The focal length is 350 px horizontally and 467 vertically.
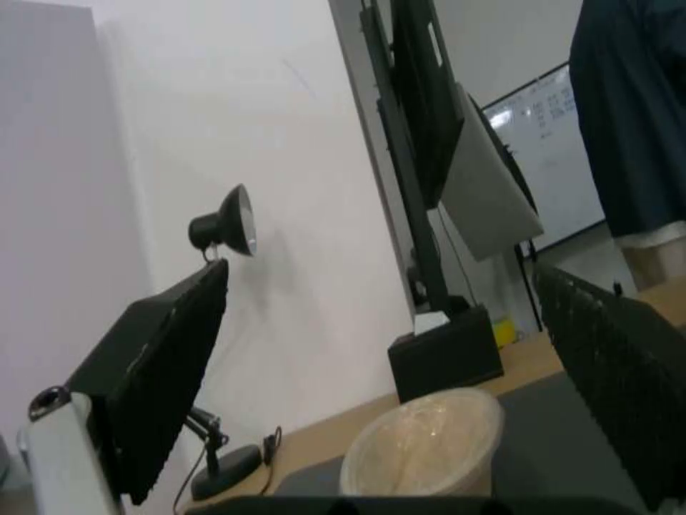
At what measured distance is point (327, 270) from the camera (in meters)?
0.907

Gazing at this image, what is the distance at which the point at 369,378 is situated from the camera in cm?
87.6

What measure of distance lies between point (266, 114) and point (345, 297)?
42.8 centimetres

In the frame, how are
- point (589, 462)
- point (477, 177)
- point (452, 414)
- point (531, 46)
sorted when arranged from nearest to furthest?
point (589, 462)
point (452, 414)
point (477, 177)
point (531, 46)

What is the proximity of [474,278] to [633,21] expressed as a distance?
1.928 metres

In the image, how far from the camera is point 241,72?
3.123ft

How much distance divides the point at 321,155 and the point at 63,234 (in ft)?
2.191

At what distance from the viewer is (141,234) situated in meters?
1.048

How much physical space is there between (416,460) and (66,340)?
2.823 ft

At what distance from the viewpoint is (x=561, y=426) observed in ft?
1.314

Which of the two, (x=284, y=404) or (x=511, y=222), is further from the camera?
(x=511, y=222)

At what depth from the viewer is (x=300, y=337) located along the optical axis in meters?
0.926

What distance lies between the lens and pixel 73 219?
0.887 meters

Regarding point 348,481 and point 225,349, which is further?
point 225,349

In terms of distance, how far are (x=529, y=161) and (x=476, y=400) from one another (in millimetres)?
2473

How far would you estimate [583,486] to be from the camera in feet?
1.003

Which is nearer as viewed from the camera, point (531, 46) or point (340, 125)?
point (340, 125)

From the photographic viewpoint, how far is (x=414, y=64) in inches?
34.39

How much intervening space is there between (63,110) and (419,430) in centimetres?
109.3

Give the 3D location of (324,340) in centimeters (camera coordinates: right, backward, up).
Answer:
(-4.3, -90.9, -15.6)

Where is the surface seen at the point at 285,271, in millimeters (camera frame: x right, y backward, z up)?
(-151, -935, -20)

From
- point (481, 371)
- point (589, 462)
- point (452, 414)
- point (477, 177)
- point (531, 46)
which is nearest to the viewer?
point (589, 462)

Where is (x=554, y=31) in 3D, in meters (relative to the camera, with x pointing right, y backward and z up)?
(1.626, -2.586, 1.316)
